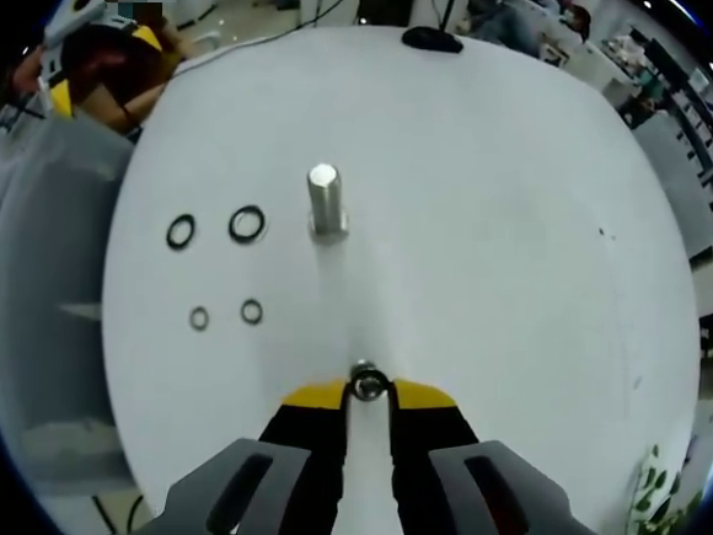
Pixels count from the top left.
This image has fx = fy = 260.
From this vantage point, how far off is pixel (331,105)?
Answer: 249 millimeters
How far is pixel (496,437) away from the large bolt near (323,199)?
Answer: 221 millimeters
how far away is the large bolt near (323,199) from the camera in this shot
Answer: 152 millimeters
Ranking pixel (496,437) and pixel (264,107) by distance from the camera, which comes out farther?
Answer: Pixel (264,107)
